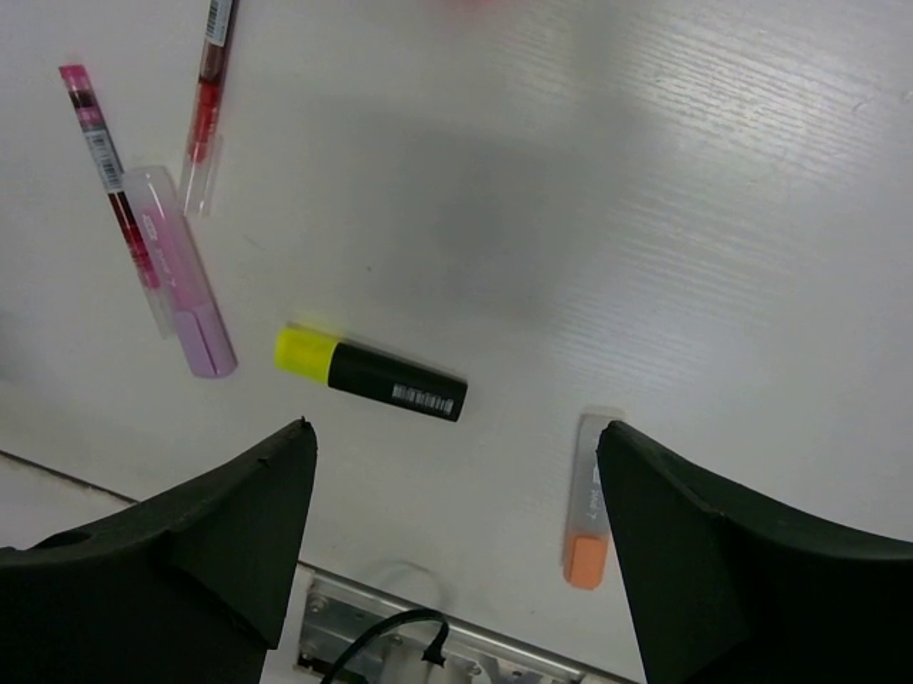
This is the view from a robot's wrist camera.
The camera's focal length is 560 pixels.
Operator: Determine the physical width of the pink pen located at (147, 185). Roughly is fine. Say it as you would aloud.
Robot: Two centimetres.
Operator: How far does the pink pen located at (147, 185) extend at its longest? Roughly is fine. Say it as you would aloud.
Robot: Twelve centimetres.
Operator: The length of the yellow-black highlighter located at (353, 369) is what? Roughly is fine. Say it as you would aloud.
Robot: Eleven centimetres.
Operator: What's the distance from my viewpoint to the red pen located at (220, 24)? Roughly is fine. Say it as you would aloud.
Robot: Twenty-four centimetres.
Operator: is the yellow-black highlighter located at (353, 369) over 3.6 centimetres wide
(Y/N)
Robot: N.
